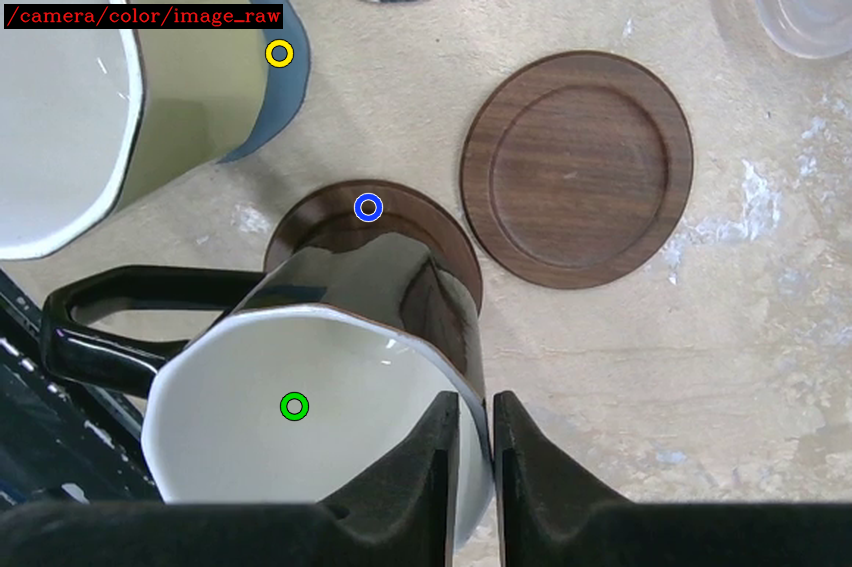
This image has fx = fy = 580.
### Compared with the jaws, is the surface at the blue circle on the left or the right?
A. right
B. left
B

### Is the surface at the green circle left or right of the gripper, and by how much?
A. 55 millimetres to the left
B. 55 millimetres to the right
A

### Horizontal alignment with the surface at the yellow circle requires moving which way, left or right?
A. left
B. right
A

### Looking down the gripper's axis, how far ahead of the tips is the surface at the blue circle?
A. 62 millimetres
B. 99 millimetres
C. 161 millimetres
B

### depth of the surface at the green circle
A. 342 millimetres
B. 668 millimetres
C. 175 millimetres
C

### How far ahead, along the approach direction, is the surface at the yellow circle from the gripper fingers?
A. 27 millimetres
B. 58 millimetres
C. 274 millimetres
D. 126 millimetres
D

